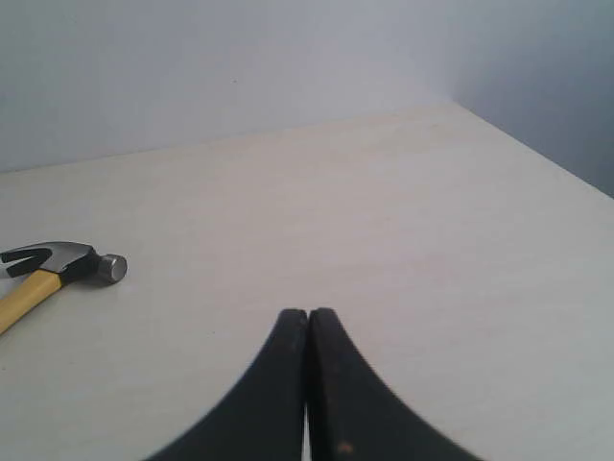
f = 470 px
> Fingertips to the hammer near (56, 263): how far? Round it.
37cm
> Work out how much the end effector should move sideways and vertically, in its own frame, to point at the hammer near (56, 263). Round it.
22cm to the left, then 11cm down
